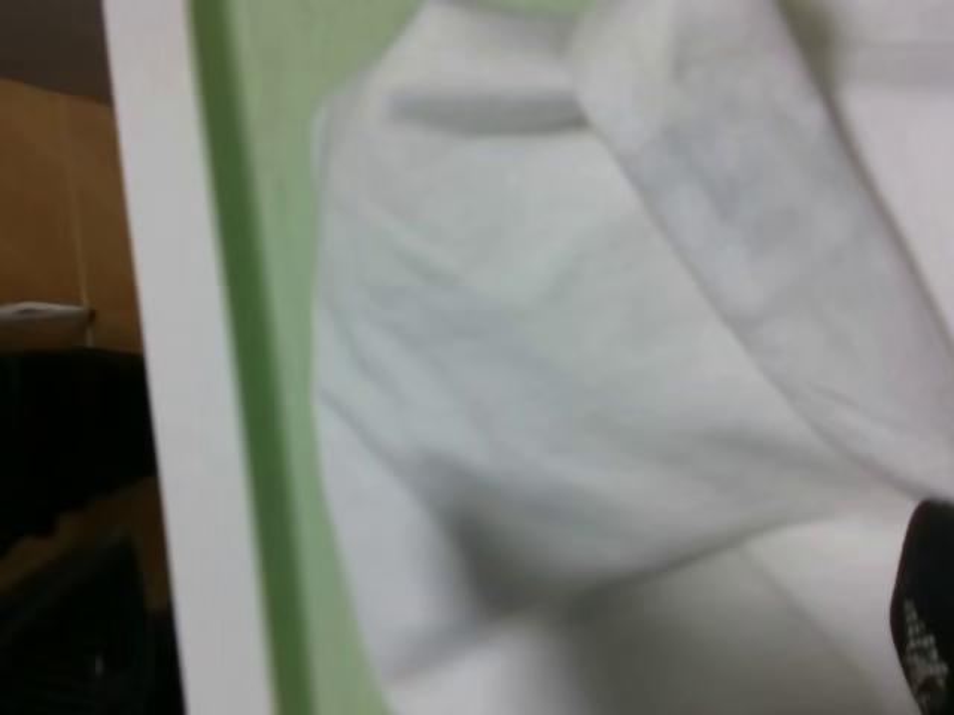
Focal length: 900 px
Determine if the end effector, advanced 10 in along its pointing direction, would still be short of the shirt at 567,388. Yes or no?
no

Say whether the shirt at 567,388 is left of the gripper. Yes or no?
no

